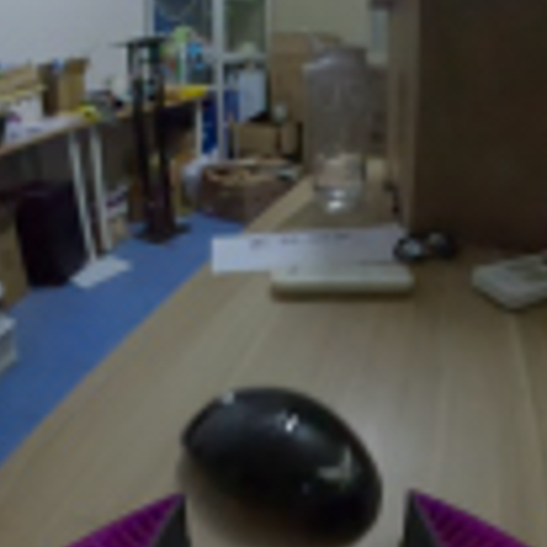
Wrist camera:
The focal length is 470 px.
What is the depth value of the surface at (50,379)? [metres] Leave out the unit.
1.430

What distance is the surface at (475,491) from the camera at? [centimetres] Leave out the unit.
19.6

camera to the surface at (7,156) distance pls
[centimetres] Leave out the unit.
213.7

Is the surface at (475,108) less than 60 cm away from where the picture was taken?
yes

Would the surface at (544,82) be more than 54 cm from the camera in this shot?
no

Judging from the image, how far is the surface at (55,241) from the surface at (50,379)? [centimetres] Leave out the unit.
79.6

